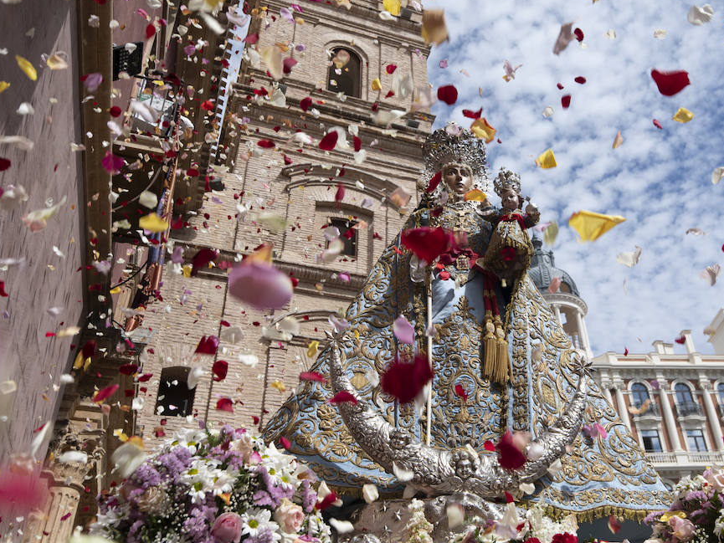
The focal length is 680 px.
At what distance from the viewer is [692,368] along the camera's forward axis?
109 ft

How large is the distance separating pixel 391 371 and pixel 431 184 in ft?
7.23

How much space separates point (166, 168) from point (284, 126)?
7.53m

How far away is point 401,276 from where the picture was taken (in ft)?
18.9

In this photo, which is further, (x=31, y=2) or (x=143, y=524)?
(x=31, y=2)

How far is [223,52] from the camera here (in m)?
10.1

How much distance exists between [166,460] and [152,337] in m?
9.10

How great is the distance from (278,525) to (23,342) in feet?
7.96

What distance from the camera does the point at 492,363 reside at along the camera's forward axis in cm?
520

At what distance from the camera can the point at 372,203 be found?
48.1ft

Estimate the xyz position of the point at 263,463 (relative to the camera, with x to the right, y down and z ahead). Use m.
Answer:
(-0.47, 0.93, 3.39)

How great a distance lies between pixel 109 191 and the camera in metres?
6.25

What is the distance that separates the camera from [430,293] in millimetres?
5605

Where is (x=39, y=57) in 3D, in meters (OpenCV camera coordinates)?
(-1.85, -1.25, 4.13)

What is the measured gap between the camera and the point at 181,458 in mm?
3340

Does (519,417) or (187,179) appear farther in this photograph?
(187,179)

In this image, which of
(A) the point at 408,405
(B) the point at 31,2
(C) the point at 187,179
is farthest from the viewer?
(C) the point at 187,179

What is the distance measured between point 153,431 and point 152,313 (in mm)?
2237

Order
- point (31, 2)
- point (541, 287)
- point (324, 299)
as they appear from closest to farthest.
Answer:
point (31, 2) < point (324, 299) < point (541, 287)

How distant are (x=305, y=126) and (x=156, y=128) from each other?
8.34 meters

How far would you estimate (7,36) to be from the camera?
3636mm

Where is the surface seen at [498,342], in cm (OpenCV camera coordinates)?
(108, 56, 528)

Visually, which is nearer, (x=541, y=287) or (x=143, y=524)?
(x=143, y=524)
